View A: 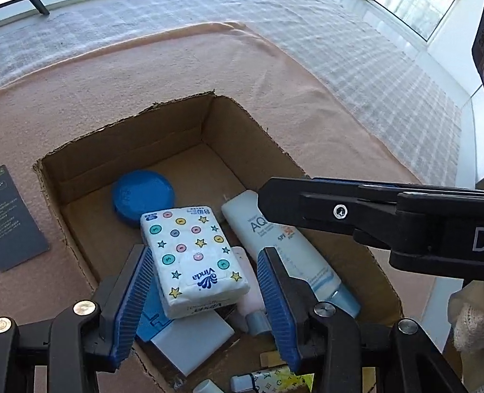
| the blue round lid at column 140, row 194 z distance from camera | 8.6 inches |
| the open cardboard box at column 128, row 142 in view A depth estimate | 8.5 inches |
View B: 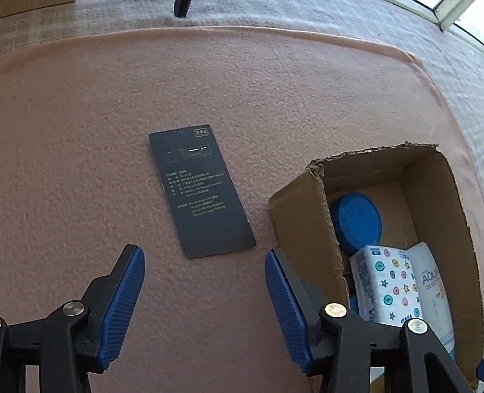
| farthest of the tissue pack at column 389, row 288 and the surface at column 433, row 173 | the surface at column 433, row 173 |
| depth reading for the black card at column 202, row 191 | 8.0 inches |
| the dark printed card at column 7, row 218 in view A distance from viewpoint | 7.2 inches |
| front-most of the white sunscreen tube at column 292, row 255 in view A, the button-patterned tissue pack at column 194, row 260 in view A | the button-patterned tissue pack |
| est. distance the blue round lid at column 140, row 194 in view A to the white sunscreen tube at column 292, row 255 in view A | 5.0 inches |
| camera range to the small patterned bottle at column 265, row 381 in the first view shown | 7.2 inches |
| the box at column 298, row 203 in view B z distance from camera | 6.9 inches |
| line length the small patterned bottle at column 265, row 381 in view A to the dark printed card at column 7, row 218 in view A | 9.5 inches |
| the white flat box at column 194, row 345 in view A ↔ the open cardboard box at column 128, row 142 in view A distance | 6.3 inches |
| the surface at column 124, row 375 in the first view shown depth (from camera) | 6.6 inches |
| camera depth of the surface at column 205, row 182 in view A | 10.4 inches |
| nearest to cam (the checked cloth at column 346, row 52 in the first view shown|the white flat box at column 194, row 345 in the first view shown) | the white flat box |
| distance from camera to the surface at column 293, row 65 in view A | 17.3 inches |
